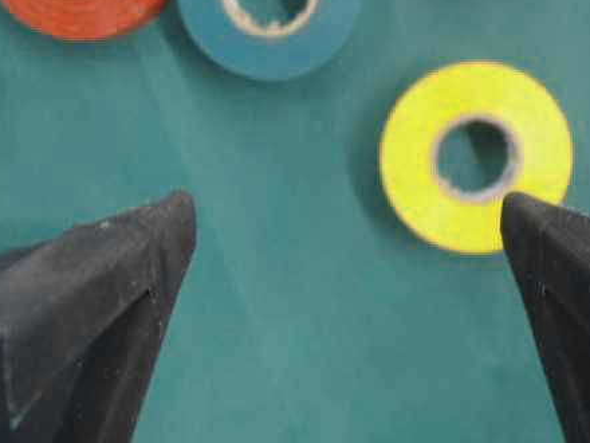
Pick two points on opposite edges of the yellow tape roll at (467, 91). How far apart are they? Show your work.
Physical size: about 7.5 cm
Opposite edges: (398, 215), (548, 93)
Size in pixels = sqrt((548 - 398)^2 + (215 - 93)^2) = 193 px
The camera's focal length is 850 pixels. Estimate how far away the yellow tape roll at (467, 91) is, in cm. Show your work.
Distance = focal length * physical size / size in pixels = 850 * 7.5 / 193 = 33.0 cm
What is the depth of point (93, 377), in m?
0.132
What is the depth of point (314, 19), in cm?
32.8
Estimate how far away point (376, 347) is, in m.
0.360
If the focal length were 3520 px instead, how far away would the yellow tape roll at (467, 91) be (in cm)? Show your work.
Distance = focal length * physical size / size in pixels = 3520 * 7.5 / 193 = 136.8 cm
